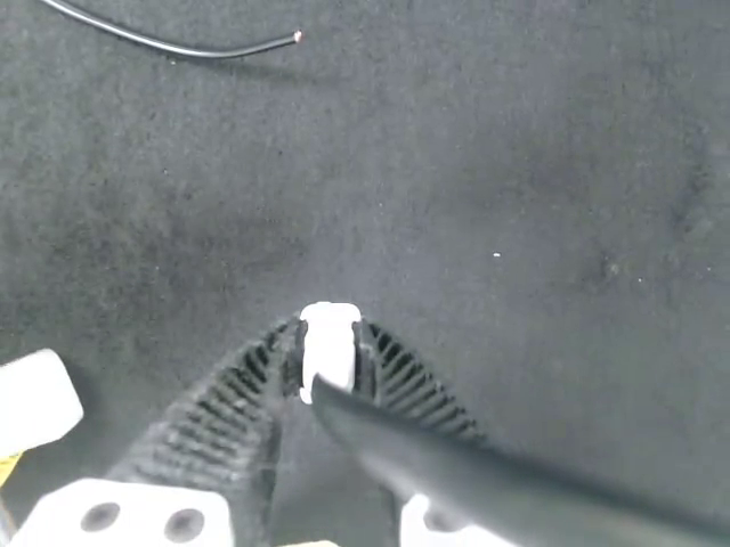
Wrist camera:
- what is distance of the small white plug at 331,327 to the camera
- The camera is 12.1 cm from the small white plug at 331,327.
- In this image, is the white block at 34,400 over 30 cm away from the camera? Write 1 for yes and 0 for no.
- 0
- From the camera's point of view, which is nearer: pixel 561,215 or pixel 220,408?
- Pixel 220,408 is closest.
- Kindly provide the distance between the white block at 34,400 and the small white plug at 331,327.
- Estimated: 15.1 cm.
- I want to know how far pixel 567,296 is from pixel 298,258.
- Just about 11.6 cm.
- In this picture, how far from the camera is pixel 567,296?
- About 22.2 cm from the camera.
